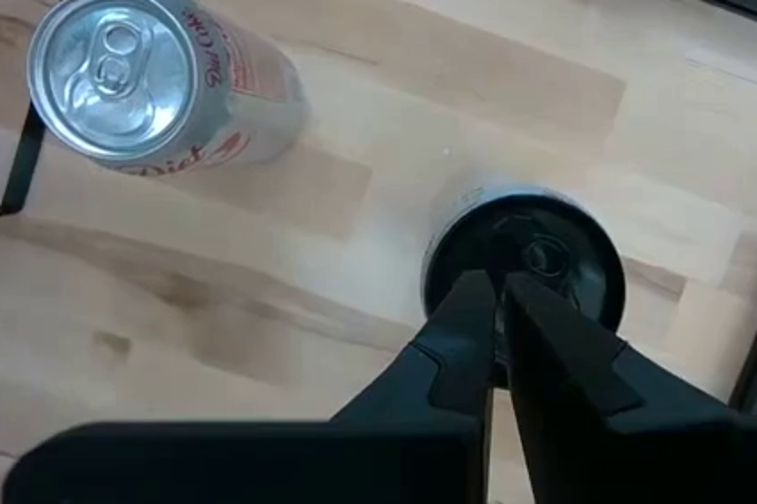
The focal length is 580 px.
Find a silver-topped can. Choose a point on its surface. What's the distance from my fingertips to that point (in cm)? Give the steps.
Where the fingertips would meet: pixel (510, 301), depth: about 10.9 cm
Silver-topped can: pixel (166, 93), depth: about 18.6 cm
Forward = object depth - fingertip depth = 18.6 - 10.9 = 7.7 cm
Right of the fingertips: about -10.3 cm
Down from the fingertips: about -5.4 cm
Total distance = sqrt(forward^2 + right^2 + down^2) = sqrt(7.7^2 + (-10.3)^2 + (-5.4)^2) = 13.9 cm
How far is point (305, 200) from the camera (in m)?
0.31
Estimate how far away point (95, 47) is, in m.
0.18
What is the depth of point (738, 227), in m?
0.31
